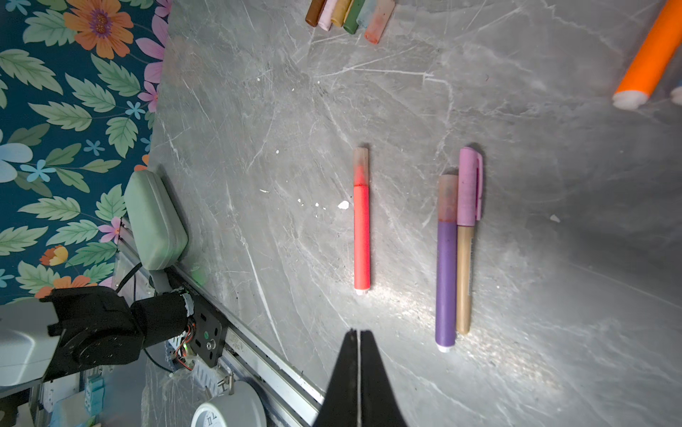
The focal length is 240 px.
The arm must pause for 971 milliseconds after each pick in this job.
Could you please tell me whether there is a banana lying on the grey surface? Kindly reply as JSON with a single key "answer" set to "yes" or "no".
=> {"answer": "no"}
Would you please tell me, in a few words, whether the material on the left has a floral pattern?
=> Yes, it does.
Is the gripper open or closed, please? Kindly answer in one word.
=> Closed
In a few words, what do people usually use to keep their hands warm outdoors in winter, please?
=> Gloves or mittens
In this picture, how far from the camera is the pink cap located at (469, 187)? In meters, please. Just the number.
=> 0.187
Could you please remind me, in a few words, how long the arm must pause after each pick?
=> 971 milliseconds
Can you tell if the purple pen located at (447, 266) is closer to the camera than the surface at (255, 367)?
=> Yes
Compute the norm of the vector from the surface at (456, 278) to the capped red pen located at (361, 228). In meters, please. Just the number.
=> 0.091
